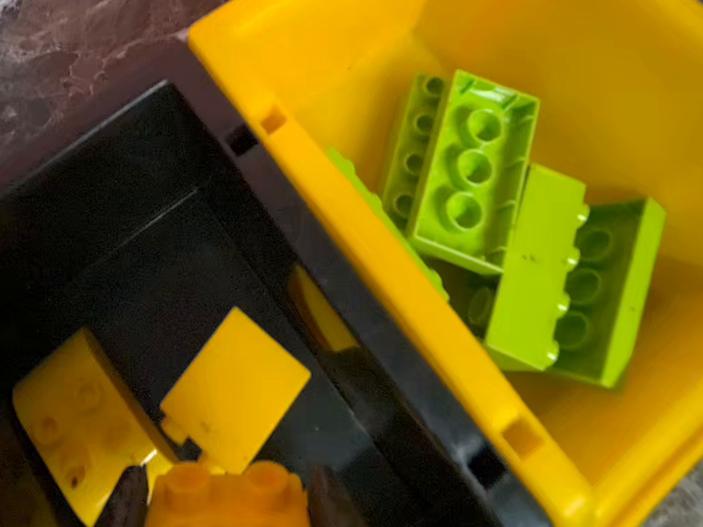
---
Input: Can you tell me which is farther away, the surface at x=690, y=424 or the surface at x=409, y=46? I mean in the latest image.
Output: The surface at x=409, y=46 is further away.
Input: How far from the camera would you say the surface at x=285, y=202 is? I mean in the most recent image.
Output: 115 millimetres, roughly.
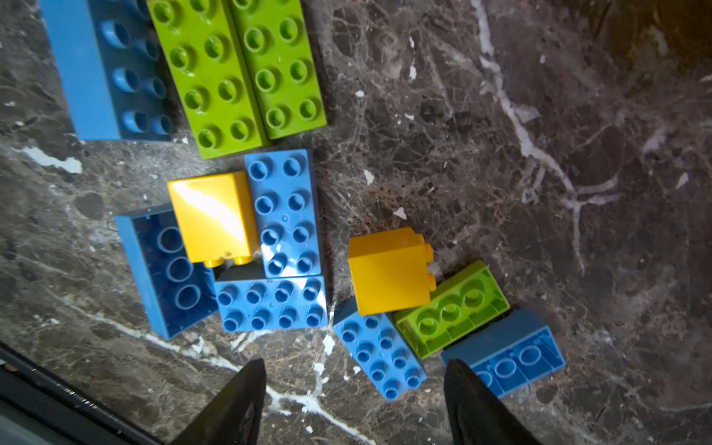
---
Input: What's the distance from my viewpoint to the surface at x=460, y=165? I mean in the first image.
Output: It's 181 millimetres away.
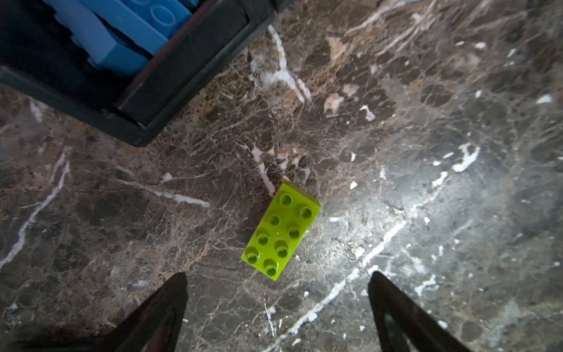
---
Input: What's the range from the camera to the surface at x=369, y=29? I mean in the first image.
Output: It's roughly 182 millimetres from the lens.
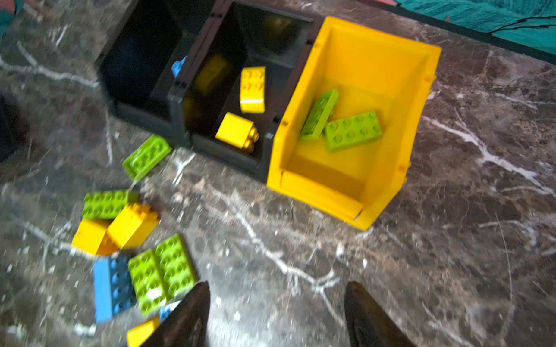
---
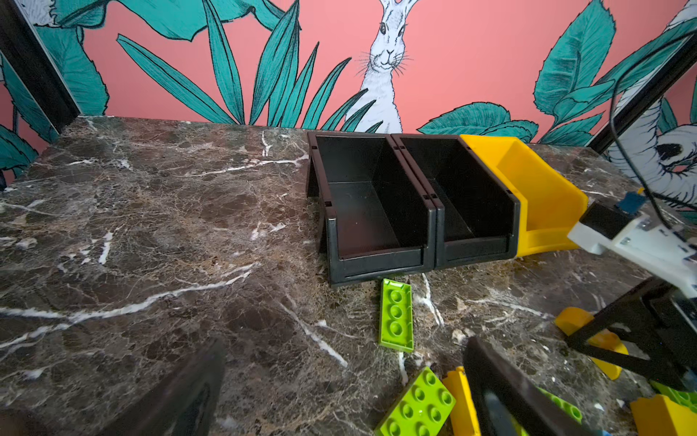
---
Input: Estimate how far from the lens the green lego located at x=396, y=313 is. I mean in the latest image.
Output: Estimated at 254 millimetres.
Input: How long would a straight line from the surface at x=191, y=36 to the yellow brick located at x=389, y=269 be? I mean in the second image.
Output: About 134 millimetres apart.
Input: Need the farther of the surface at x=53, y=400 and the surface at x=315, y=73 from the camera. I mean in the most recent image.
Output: It's the surface at x=315, y=73.
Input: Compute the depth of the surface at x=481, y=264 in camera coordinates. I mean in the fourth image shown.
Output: Depth: 227 millimetres.
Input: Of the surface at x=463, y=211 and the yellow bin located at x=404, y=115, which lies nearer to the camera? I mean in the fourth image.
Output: I'd say the yellow bin located at x=404, y=115.
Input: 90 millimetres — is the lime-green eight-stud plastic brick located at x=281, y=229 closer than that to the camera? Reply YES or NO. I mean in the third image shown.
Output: NO.
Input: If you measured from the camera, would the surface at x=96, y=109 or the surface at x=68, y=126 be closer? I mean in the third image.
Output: The surface at x=96, y=109 is nearer the lens.
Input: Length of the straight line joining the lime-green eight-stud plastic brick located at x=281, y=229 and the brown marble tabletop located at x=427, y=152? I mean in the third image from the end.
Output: Roughly 117 millimetres in a straight line.
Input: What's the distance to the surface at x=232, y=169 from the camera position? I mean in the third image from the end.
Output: The surface at x=232, y=169 sits about 160 millimetres away.
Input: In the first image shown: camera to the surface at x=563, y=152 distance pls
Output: The surface at x=563, y=152 sits about 204 millimetres away.
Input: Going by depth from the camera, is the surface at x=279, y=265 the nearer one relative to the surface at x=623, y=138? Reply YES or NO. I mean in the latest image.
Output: YES.
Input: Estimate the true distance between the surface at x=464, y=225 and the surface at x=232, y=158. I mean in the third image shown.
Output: I get 182 millimetres.
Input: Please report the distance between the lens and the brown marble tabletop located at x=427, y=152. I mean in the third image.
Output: 143 millimetres or so.
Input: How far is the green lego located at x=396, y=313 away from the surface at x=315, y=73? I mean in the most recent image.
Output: approx 399 millimetres
